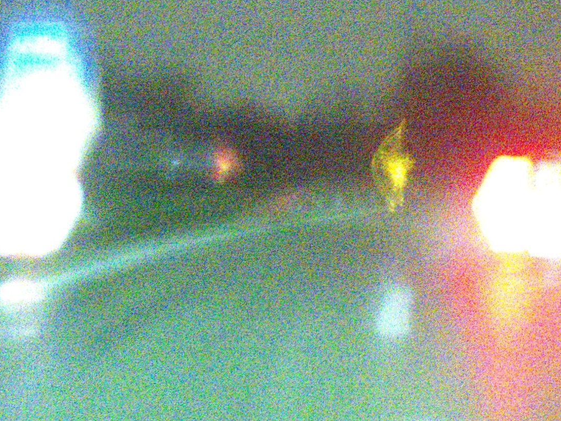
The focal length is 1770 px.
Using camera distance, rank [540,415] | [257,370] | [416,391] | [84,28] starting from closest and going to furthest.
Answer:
[540,415] < [416,391] < [257,370] < [84,28]

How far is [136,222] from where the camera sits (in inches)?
999

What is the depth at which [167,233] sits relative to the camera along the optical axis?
84.1 feet

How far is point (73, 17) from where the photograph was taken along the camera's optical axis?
28.1 m

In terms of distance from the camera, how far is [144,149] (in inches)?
1001

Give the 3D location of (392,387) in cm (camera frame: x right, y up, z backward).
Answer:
(77, -122, -1226)

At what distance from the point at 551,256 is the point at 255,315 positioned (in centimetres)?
731

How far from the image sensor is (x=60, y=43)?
2819 centimetres

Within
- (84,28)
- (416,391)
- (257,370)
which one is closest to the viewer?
(416,391)

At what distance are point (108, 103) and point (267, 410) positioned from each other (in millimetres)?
17577

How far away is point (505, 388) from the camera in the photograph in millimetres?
12618

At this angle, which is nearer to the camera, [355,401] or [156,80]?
[355,401]

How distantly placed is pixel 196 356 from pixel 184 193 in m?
11.3

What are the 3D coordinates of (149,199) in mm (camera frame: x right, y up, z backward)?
(-1881, 161, -25467)

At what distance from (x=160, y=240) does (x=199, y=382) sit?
13.2 metres

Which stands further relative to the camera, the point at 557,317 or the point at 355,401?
the point at 557,317

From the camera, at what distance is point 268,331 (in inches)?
644

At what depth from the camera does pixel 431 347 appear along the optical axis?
15333 millimetres

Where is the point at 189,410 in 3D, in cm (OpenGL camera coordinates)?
(-57, -123, -1102)

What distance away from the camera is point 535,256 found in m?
24.4

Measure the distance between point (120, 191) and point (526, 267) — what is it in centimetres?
592

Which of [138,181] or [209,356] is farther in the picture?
[138,181]

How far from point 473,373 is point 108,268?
12.2 m
